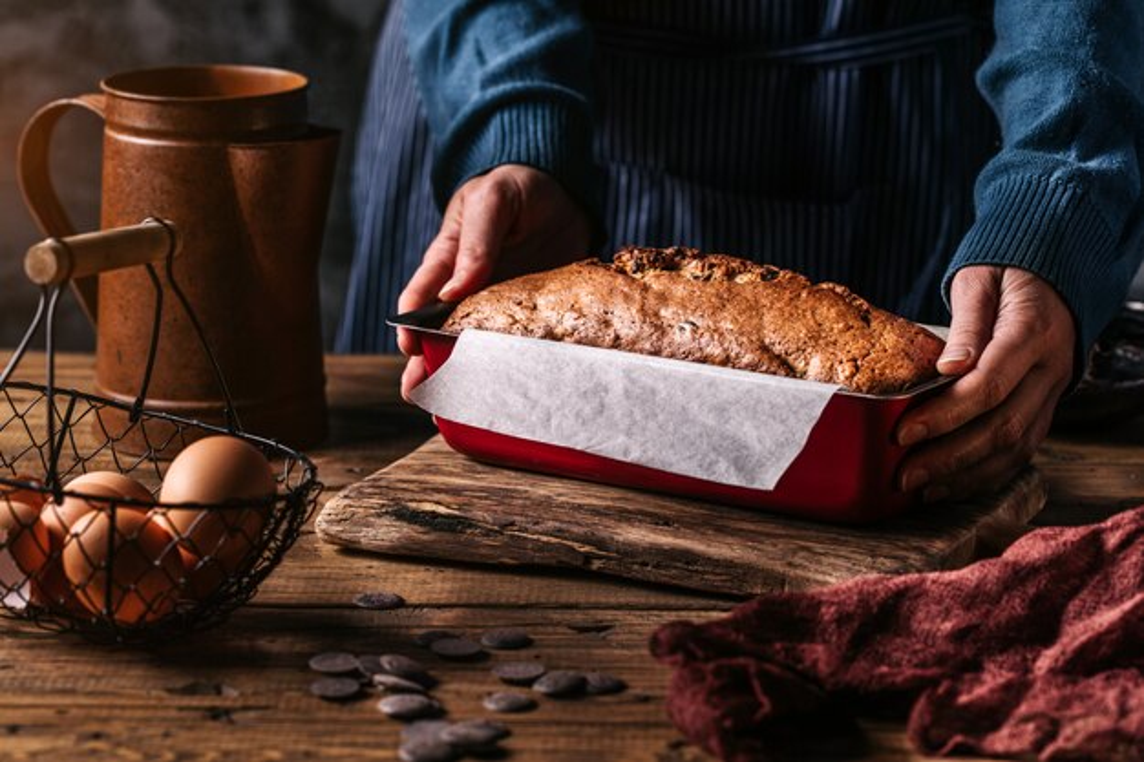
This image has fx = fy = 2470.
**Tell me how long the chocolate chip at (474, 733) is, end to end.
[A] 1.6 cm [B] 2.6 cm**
[B]

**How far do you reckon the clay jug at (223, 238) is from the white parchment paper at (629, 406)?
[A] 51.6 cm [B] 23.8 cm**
[B]

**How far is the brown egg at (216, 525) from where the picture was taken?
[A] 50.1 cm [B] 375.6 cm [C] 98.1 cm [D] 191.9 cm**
[C]

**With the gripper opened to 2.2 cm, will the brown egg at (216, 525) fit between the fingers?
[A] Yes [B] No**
[B]

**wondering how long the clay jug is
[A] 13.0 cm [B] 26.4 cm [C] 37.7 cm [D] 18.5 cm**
[D]

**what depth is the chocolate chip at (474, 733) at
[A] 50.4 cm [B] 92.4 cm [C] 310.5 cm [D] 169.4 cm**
[B]

